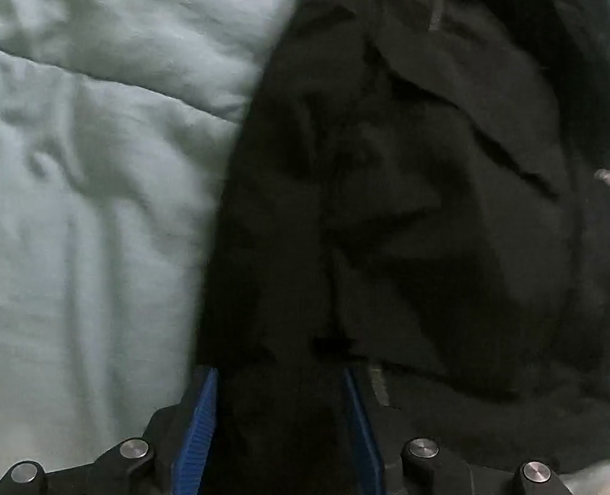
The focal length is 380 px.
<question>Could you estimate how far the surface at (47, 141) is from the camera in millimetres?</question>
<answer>120 millimeters from the camera.</answer>
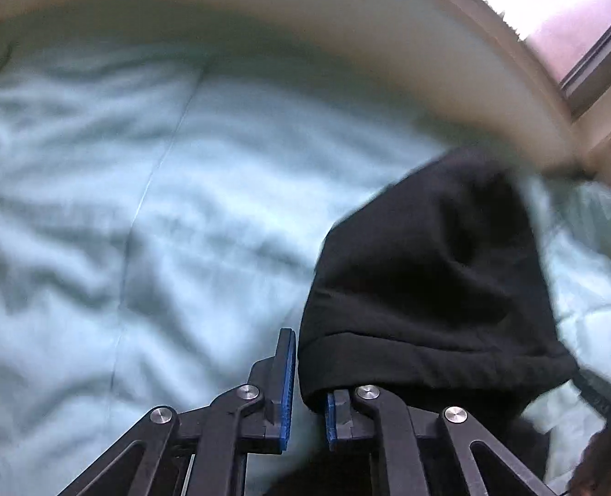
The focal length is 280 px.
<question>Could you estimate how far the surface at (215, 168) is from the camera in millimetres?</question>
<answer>235 millimeters from the camera.</answer>
